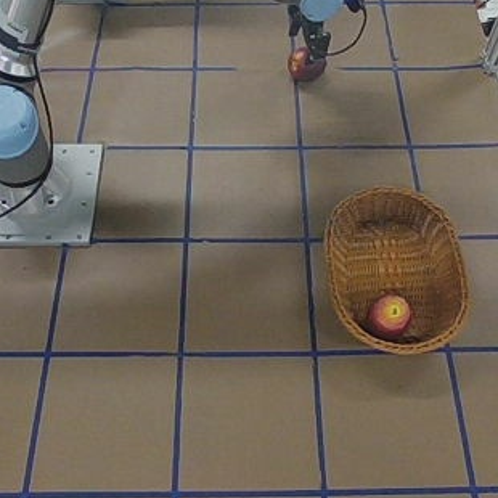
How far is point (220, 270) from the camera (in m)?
1.15
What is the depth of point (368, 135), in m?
1.31
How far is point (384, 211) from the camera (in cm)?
118.3
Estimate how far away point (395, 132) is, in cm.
130.8
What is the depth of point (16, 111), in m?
1.03
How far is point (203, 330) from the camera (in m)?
1.08
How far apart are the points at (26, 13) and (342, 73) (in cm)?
72.9
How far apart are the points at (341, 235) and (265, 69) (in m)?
0.52
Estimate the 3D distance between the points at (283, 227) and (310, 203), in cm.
8.4
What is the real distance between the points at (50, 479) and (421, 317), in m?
0.69
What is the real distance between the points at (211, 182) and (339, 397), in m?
0.52
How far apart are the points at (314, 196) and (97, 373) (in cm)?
55.7
